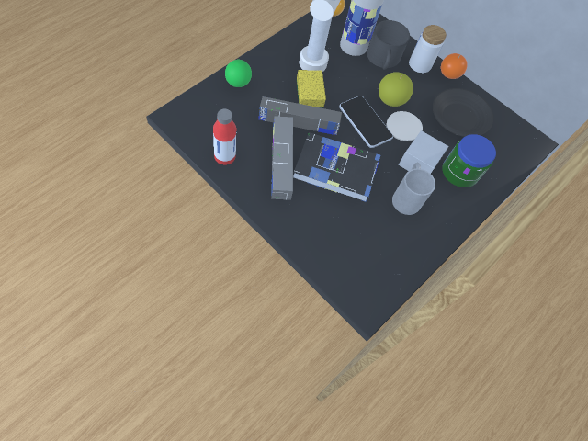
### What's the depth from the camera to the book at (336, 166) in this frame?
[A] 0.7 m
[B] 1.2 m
[B] 1.2 m

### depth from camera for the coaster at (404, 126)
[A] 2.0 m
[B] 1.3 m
[B] 1.3 m

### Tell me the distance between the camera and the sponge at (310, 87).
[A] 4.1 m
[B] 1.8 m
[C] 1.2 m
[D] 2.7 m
[C] 1.2 m

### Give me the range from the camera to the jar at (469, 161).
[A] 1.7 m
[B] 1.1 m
[B] 1.1 m

